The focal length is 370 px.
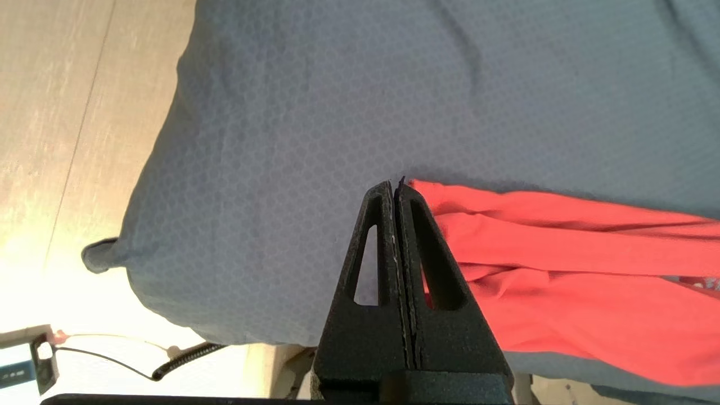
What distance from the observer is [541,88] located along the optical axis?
286 millimetres

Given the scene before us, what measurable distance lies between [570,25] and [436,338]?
31.6 centimetres

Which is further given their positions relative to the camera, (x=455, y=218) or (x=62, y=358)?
(x=62, y=358)

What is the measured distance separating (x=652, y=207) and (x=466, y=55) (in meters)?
0.218

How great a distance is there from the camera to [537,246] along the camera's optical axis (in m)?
0.266

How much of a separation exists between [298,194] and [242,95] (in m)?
0.072

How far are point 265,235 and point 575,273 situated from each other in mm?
236

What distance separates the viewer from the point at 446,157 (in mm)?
261

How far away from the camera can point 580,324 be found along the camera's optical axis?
27.8cm

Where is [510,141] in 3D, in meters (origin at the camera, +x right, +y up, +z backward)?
(0.115, 0.050, -0.278)

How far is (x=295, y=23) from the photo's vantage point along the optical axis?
237mm

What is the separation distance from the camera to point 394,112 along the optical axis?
0.825ft

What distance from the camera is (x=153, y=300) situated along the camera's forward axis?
26.9cm

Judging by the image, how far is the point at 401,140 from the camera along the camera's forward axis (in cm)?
25.2

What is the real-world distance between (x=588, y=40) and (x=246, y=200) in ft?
0.983

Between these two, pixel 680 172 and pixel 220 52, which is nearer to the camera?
pixel 220 52

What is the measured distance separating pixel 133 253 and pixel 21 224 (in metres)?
0.644

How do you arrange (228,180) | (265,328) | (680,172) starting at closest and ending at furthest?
(228,180), (265,328), (680,172)

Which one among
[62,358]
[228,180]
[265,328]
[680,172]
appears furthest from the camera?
[62,358]

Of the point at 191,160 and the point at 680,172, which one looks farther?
the point at 680,172

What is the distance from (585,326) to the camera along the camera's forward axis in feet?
0.918

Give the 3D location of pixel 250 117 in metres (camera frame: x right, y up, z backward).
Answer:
(-0.069, 0.057, -0.232)

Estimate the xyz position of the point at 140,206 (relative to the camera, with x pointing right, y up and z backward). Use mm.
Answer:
(-147, 1, -245)
